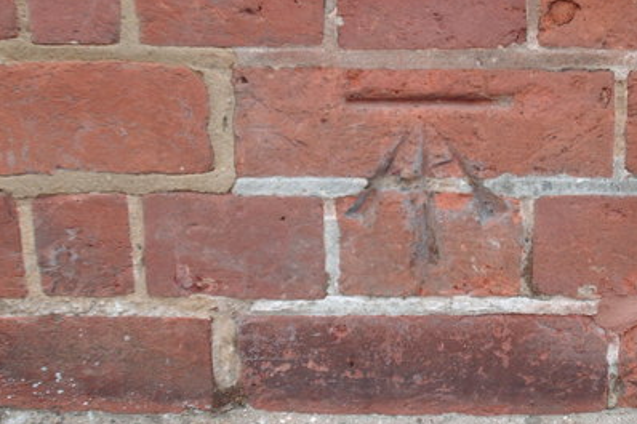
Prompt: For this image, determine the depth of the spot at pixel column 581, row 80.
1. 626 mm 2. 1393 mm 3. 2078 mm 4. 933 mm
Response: 1.

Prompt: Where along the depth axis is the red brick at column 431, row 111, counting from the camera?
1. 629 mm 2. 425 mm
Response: 1.

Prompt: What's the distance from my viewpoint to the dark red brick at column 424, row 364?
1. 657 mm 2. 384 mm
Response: 1.

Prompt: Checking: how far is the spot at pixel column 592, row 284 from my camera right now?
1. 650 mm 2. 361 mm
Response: 1.

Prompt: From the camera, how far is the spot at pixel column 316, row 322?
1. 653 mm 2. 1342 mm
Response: 1.

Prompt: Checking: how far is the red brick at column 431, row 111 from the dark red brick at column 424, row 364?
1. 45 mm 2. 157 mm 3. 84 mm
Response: 2.

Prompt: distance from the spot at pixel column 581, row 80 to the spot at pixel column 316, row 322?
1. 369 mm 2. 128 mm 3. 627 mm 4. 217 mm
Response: 4.

